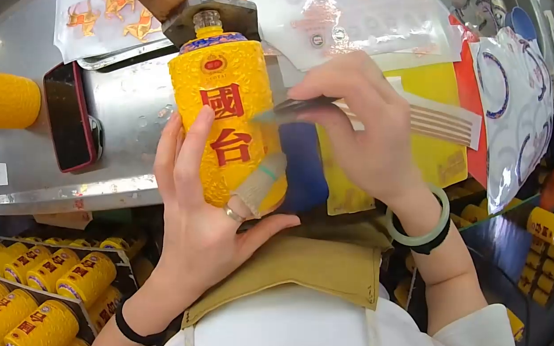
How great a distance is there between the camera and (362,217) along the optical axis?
0.499m

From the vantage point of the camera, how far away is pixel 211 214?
0.673 ft

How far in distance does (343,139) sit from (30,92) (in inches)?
17.75

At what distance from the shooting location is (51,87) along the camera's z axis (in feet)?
1.567

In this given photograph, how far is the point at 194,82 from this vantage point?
0.646ft

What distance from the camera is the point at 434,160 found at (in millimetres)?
350

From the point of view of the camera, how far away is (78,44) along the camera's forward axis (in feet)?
0.945

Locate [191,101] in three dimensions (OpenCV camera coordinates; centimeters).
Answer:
(-6.7, -5.7, 20.4)

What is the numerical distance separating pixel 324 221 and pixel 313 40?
26.9cm

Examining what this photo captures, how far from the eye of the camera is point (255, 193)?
205mm

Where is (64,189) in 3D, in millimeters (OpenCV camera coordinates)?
(-337, 37, 344)

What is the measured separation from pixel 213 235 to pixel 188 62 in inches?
5.41

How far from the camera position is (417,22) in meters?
0.322

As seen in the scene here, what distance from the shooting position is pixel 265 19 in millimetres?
302

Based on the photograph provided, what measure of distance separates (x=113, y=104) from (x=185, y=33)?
0.172 m

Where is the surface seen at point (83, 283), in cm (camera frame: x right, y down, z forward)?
(-38.5, 24.9, 43.3)
